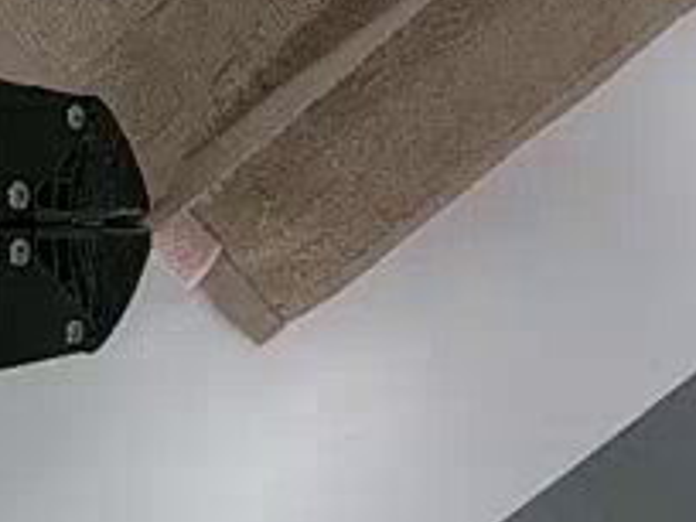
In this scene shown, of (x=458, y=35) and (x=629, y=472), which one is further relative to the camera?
(x=629, y=472)

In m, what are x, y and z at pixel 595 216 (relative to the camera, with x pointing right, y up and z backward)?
(0.109, 0.020, -0.318)

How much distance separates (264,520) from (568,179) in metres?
0.202

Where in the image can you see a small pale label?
(185,250)

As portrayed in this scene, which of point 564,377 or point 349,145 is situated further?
point 564,377

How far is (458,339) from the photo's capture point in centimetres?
32.7

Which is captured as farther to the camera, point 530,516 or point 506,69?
point 530,516

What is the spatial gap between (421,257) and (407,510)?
0.415ft

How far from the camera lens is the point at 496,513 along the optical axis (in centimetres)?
36.4

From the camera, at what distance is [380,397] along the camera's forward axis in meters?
0.330

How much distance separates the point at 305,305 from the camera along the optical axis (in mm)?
304

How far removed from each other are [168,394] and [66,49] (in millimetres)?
139

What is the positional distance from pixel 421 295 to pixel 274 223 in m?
0.072

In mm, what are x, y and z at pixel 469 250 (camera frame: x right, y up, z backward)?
(52, 5, -313)

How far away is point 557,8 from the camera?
28.0cm

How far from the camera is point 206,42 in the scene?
0.263 m

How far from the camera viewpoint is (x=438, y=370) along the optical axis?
1.084ft

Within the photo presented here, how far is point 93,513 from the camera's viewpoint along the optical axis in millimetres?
322
